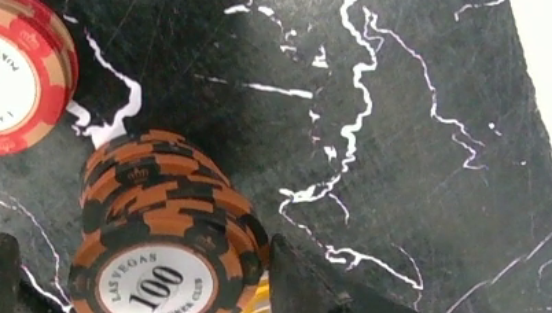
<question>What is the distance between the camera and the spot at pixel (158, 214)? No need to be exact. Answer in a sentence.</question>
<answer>Its depth is about 12 cm.</answer>
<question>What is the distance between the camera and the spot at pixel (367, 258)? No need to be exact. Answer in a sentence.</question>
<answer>Its depth is about 20 cm.</answer>
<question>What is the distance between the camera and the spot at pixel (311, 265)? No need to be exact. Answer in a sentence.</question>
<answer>Its depth is about 12 cm.</answer>
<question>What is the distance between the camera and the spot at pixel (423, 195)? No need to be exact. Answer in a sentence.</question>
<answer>Its depth is about 19 cm.</answer>
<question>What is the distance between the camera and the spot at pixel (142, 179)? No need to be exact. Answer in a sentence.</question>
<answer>Its depth is about 14 cm.</answer>
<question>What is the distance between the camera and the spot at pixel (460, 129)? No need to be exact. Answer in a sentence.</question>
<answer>Its depth is about 18 cm.</answer>
